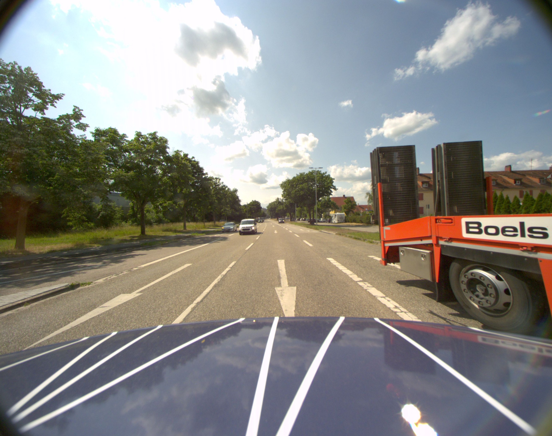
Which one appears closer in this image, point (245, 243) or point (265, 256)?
point (265, 256)

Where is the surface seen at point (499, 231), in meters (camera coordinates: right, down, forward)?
(4.87, 0.25, 4.24)

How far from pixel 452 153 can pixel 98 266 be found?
41.8 feet

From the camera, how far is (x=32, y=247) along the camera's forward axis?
44.4ft

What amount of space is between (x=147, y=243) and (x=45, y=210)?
19.5 metres

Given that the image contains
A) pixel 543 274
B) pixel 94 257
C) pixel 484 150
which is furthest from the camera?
pixel 94 257

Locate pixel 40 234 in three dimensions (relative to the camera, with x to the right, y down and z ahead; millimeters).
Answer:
(-29216, 1745, 23961)

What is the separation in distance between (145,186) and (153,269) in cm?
1661

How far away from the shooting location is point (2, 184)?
28.7 ft

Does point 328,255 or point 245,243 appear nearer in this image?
point 328,255

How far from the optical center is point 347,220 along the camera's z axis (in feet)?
164

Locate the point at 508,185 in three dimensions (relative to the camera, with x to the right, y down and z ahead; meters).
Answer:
(45.05, -6.64, 37.70)

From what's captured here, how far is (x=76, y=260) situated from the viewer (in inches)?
372

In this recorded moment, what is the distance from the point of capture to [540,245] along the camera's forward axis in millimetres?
1738

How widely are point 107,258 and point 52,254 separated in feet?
11.9

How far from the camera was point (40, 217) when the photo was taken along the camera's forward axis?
24.6 m

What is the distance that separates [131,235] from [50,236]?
756cm

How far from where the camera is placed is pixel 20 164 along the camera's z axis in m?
8.81

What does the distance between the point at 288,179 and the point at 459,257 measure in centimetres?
4048

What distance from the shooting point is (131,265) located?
8.09 m

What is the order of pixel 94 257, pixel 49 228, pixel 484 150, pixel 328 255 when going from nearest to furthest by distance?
pixel 484 150
pixel 328 255
pixel 94 257
pixel 49 228

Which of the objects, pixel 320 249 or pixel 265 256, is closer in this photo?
pixel 265 256

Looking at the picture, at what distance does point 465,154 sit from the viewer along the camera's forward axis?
14.5 feet
